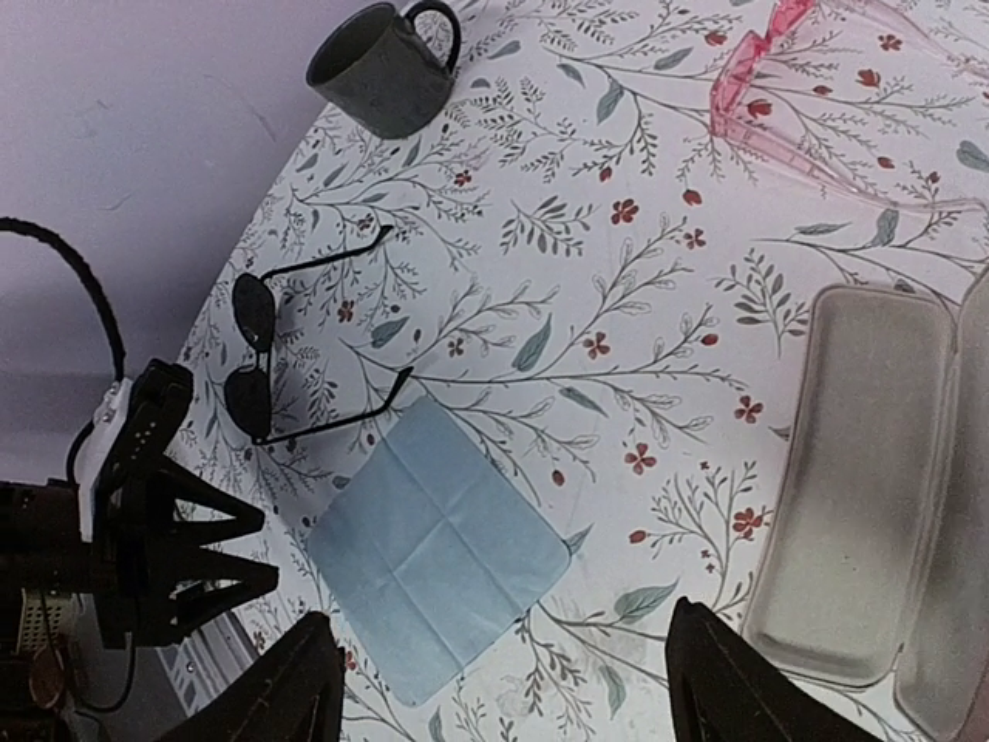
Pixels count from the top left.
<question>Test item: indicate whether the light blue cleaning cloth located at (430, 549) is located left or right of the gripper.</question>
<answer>That's left.</answer>
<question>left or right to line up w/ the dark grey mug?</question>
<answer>Left, that's it.</answer>
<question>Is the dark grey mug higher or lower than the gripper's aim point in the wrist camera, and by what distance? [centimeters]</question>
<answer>Nudge it 14.1 cm up.</answer>
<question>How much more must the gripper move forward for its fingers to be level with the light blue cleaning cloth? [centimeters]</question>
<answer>Around 14.6 cm to go.</answer>
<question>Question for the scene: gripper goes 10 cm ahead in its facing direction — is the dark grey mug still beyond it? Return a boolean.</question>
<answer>true</answer>
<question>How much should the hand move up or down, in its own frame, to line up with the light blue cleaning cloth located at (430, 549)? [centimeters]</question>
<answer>It's 12.0 cm down in the gripper's frame.</answer>
